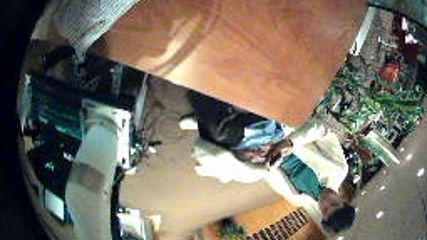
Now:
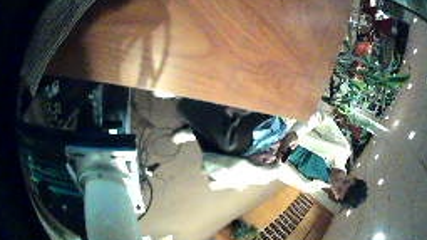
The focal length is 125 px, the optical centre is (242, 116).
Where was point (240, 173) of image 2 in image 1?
[225, 165]
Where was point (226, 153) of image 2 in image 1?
[216, 142]
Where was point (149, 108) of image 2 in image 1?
[163, 92]
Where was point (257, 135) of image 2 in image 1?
[248, 132]
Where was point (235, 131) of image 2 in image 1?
[227, 124]
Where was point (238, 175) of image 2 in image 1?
[223, 166]
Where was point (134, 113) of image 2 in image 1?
[149, 93]
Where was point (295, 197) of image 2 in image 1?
[291, 210]
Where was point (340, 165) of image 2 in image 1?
[333, 185]
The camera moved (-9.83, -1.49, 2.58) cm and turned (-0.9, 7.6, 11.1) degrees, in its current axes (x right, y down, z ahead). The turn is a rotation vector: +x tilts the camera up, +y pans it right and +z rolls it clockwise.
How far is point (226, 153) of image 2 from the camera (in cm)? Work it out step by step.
Match in image 1: (216, 142)
Lens distortion: small
Without the rotation = (216, 142) rotated by (0.9, -7.6, -11.1) degrees = (204, 147)
Disparity in x = 204 - 226 = -22 px
Pixels from centre = 204 - 242 = -38 px
Depth = (focal length * move right - pixels from centre * move ahead) / disparity = (125 * (-9.83) - (-38) * 2.58) / (-22) = (-1228.75 - (-98.04)) / (-22) = -1130.71 / (-22) = 51.4 cm
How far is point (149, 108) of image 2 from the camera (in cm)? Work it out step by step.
Match in image 1: (163, 92)
Lens distortion: too large to triangulate
Depth by eye: about 71.8 cm
